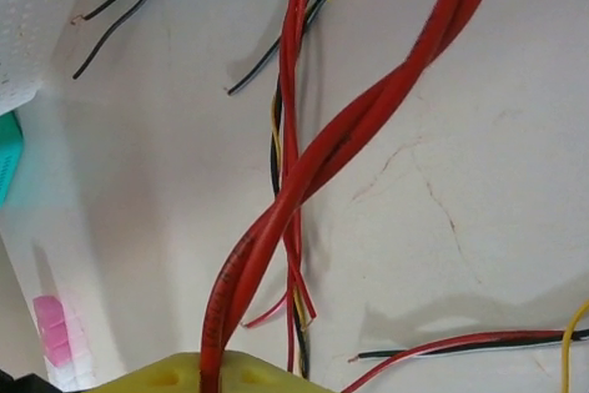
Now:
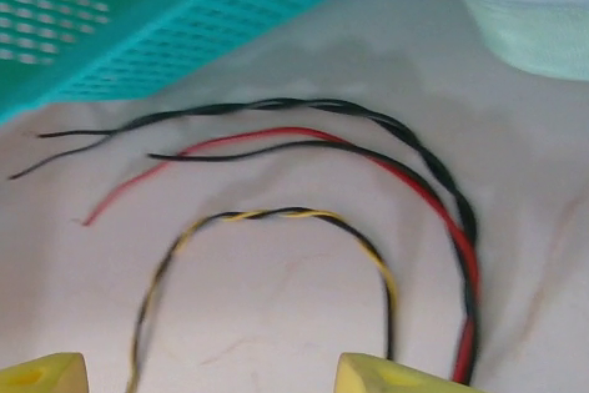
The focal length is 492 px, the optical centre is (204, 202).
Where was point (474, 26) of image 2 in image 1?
out of view
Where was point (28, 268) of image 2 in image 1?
[132, 170]
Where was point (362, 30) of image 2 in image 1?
out of view
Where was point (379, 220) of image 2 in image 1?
out of view
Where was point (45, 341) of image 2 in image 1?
[174, 238]
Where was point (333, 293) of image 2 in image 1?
[529, 22]
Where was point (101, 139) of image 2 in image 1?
out of view
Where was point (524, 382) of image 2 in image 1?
out of view
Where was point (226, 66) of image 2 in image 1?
out of view
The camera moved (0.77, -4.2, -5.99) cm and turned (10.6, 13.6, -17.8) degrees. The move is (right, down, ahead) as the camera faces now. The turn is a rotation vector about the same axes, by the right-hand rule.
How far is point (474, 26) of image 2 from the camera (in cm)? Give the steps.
Same point in image 1: out of view, so can't triangulate
Depth by eye: about 20.5 cm
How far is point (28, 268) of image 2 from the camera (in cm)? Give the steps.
Same point in image 1: (132, 170)
Lens distortion: small
Corrected for the turn = (132, 170) rotated by (-10.6, -13.6, 17.8) degrees = (7, 220)
Parallax in y = 220 - 268 = -48 px
Pixels from centre = 220 - 202 = 18 px
Depth = (focal length * move down - pixels from centre * move ahead) / parallax = (492 * (-4.2) - 18 * (-5.99)) / (-48) = (-2066.4 - (-107.82)) / (-48) = -1958.58 / (-48) = 40.8 cm
